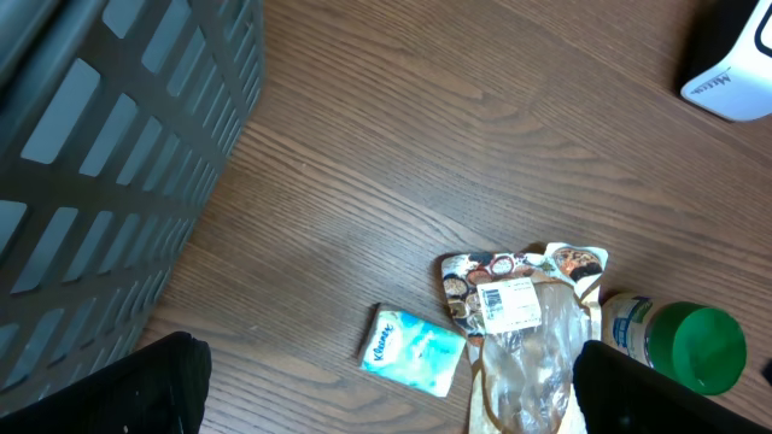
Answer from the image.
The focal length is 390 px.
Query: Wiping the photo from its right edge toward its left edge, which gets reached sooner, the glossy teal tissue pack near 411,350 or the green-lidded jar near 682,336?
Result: The green-lidded jar.
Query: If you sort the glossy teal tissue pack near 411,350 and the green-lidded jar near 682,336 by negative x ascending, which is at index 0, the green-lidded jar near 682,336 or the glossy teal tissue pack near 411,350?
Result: The green-lidded jar.
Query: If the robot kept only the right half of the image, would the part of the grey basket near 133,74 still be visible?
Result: No.
